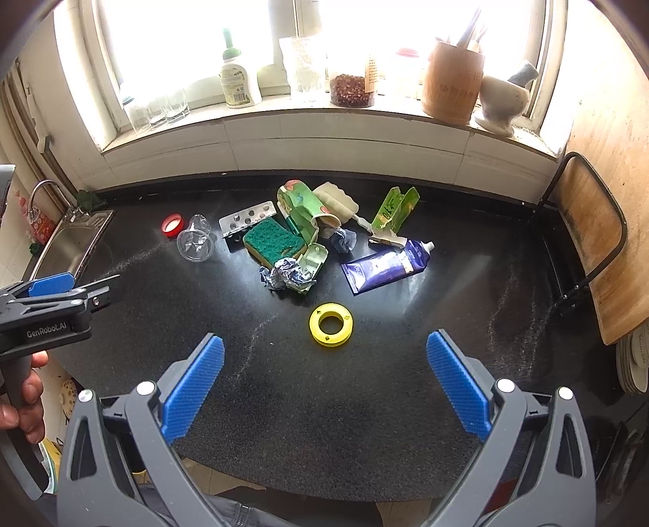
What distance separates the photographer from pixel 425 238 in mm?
412

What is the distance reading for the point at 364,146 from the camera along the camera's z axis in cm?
40.5

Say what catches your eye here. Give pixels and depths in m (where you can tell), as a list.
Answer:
- ring (331, 323)
- windowsill (283, 109): 0.362 m
- soap bottle (237, 81): 0.337 m
- chair (584, 239)
- wooden utensil holder (452, 84): 0.265 m

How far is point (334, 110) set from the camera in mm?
355

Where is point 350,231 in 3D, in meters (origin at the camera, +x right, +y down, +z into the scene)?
(0.037, -0.053, 0.385)

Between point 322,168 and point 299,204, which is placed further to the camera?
point 322,168

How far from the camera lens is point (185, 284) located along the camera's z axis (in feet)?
1.256

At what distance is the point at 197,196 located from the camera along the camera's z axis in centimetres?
51.2

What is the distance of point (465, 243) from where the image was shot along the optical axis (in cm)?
40.3

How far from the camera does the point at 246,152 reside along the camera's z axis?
17.48 inches

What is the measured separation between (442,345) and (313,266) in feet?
0.902

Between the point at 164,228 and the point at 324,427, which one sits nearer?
the point at 324,427

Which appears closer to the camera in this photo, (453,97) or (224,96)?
(453,97)

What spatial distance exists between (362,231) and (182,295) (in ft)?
1.087

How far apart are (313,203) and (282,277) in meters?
0.124

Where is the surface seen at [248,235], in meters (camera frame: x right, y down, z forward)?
(-0.129, -0.050, 0.393)

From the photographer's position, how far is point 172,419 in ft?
0.197
